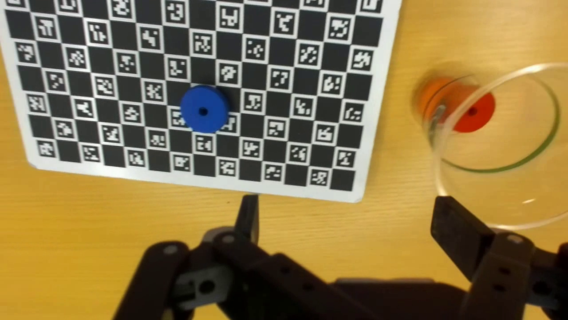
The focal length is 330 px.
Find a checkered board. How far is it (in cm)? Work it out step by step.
Position in the image: (107, 58)
Edges: (14, 100), (381, 100)
Size in the image = 381 - 14 = 367 px
Real size ≈ 30.1 cm
Distance = focal length · real size / size in the image = 330 · 30.1 / 367 = 27.1 cm
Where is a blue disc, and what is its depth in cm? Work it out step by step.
Position in the image: (204, 100)
Edges: (180, 106), (228, 112)
Size in the image = √((228 - 180)² + (112 - 106)²) = 48 px
Real size ≈ 3.8 cm
Distance = focal length · real size / size in the image = 330 · 3.8 / 48 = 26.1 cm
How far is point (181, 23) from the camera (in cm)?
24.1
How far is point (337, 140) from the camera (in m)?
0.268
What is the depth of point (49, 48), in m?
0.254
